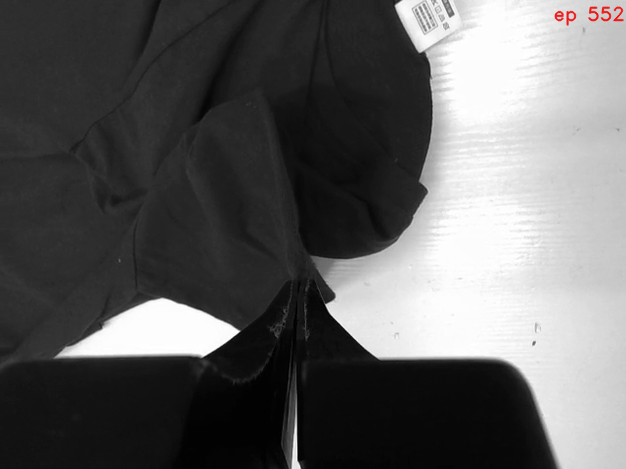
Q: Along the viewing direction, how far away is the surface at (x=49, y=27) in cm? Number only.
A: 24.8
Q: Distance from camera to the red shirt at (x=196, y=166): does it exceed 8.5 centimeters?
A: yes
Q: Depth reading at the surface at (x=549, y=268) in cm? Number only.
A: 23.5
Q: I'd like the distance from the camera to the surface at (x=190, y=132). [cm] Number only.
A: 22.2
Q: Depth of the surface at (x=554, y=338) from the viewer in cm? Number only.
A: 25.0
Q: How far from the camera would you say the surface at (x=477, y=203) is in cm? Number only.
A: 23.2
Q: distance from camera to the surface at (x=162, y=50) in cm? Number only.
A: 22.8
